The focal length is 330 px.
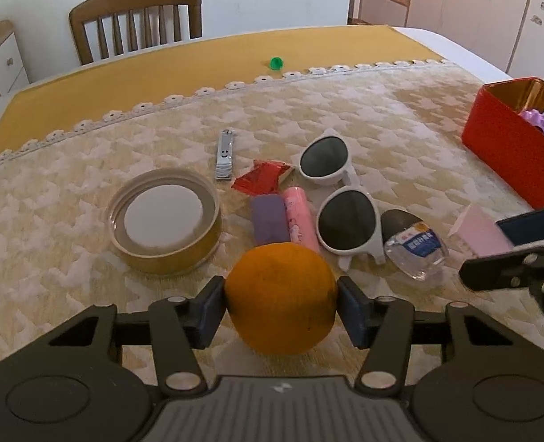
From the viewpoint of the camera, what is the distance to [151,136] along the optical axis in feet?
0.944

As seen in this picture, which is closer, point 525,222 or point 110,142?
point 525,222

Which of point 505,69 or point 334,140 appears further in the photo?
point 505,69

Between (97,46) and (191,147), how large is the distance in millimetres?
949

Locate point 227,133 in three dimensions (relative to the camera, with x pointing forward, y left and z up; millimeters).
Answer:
(279, 39, 75)

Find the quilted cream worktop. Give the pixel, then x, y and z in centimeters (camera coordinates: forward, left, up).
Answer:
[396,130], at (30.0, -12.1, 8.8)

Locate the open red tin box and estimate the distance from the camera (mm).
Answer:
(521,147), 230 mm

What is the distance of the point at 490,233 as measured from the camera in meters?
0.163

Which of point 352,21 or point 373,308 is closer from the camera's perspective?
point 373,308

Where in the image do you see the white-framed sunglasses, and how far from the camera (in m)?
(343, 196), 0.218 m

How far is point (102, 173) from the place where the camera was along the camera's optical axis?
25.5 centimetres

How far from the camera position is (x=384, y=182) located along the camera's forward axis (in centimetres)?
25.3

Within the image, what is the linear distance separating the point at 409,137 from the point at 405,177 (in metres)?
0.061

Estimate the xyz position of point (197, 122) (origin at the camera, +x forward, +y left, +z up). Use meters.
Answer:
(0.301, 0.071, 0.093)

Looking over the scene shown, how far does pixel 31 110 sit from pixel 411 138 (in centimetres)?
45.6

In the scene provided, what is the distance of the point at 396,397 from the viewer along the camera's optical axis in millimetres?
56

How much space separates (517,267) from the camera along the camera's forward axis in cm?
12.0

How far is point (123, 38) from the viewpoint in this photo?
91.3 cm

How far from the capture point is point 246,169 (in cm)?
25.8

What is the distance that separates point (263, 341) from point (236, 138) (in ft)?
0.647

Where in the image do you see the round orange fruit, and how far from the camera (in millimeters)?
(280, 296), 127 millimeters

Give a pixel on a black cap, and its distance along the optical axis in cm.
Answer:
(399, 223), 20.8 cm
